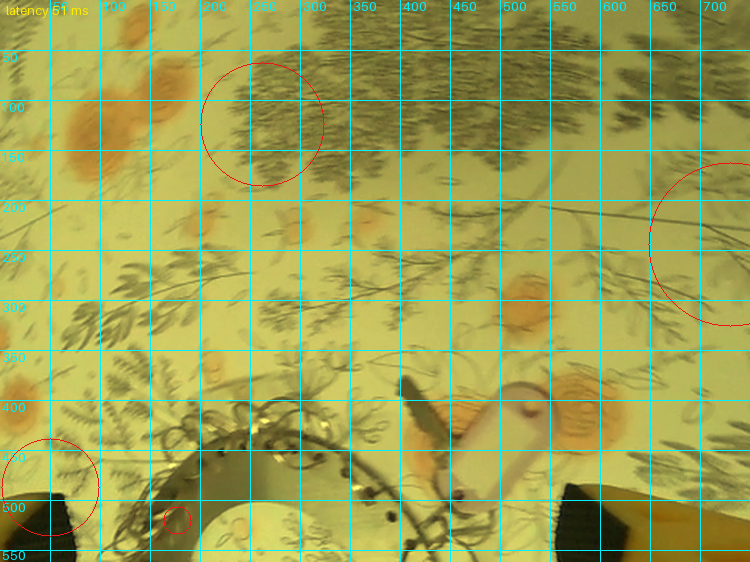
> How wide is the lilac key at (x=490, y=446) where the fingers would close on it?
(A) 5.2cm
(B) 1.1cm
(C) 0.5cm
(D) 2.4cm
D
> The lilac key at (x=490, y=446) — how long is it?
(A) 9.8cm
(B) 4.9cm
B
